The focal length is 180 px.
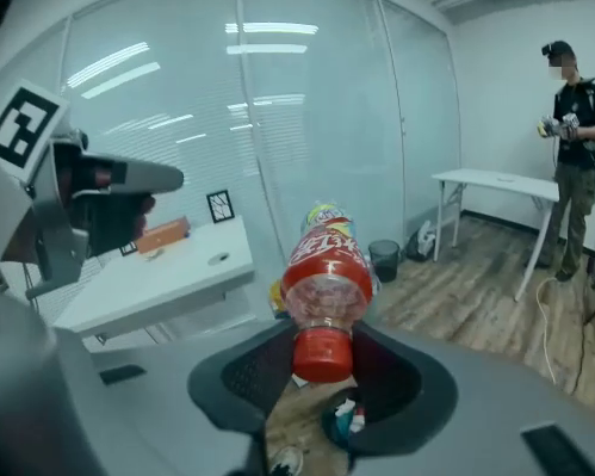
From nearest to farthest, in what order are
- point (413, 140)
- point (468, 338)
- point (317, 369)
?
point (317, 369)
point (468, 338)
point (413, 140)

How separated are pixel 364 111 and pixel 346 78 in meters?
0.247

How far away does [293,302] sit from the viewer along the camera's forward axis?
115 millimetres

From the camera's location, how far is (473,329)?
64.8cm

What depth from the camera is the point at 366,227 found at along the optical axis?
1282 mm

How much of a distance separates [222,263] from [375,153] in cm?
116.9

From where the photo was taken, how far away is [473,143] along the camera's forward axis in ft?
4.192

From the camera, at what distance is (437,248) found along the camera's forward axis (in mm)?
1219

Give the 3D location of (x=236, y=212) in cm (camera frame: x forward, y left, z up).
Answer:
(96.7, 33.0, 13.3)

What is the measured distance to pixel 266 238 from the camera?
1062 millimetres

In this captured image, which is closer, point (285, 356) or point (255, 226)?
point (285, 356)

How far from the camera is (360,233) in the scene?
4.202ft

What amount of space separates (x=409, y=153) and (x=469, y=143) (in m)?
1.076

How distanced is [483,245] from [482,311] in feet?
3.059

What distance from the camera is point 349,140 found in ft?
3.356

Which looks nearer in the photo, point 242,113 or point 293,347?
point 293,347

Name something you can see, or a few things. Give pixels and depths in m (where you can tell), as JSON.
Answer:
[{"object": "bin", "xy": [342, 420]}, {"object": "bottle", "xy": [326, 274], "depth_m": 0.109}]

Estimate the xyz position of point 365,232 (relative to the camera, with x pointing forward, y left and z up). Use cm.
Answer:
(129.0, -50.9, 4.5)
